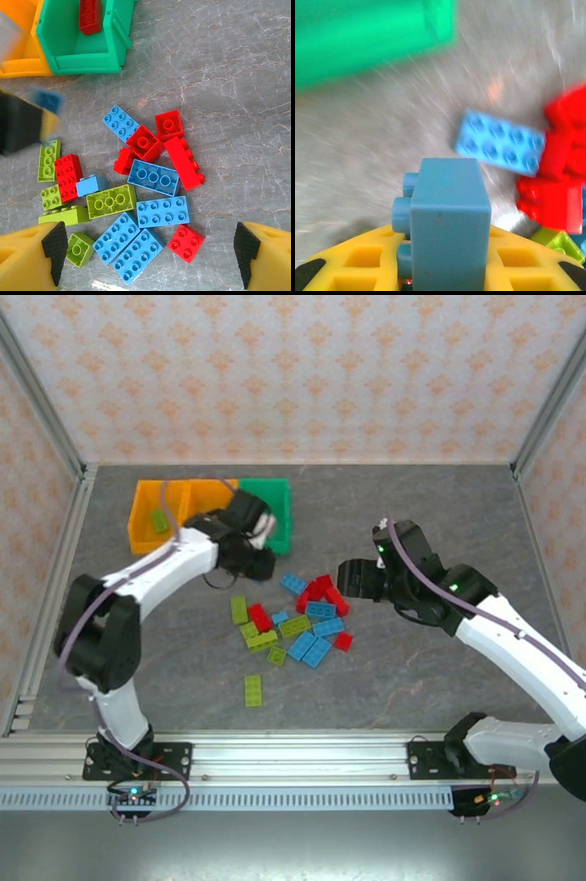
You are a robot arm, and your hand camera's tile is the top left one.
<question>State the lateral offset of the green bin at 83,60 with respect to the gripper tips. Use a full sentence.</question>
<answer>The sideways correction needed to align the end effector with the green bin at 83,60 is 9.8 centimetres to the left.</answer>
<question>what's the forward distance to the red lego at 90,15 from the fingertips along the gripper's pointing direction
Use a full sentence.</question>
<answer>The along-axis distance from the fingertips to the red lego at 90,15 works out to 37.7 centimetres.</answer>
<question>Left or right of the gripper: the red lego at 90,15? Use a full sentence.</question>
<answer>To reach the red lego at 90,15, the hand has to go left.</answer>
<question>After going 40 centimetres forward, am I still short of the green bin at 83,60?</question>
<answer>No</answer>
